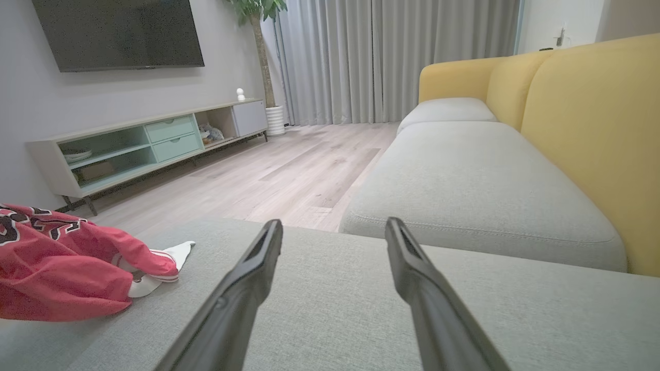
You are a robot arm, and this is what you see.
Query: How far is the garment at (66, 273) from the spot at pixel (47, 337)?
Result: 9.9 cm
Query: How big is the depth gap between the spot at pixel (47, 137) and the spot at pixel (283, 318)?
Result: 134.8 cm
Query: How far does the camera sit from the garment at (66, 273)?
Result: 29.8 cm
Query: what depth is the spot at pixel (300, 20) at
Result: 362.7 cm
Query: Range to the spot at pixel (323, 318)?
Result: 27.9 cm
